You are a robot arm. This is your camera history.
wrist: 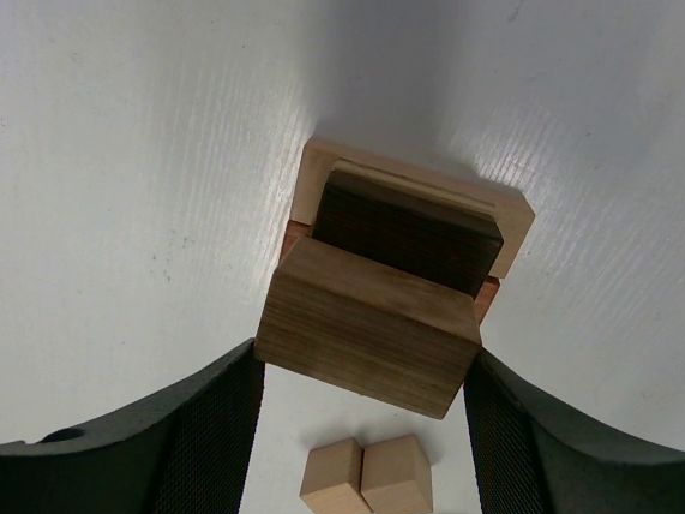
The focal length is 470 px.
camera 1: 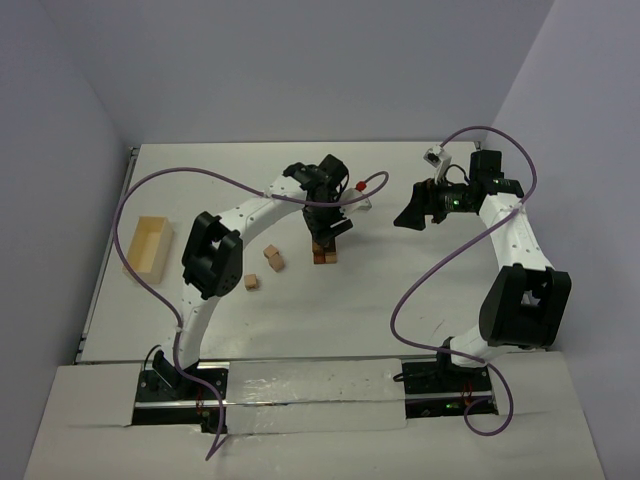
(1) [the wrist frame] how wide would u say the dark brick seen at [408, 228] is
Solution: 2.4cm
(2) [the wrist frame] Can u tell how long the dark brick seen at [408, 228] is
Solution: 5.9cm
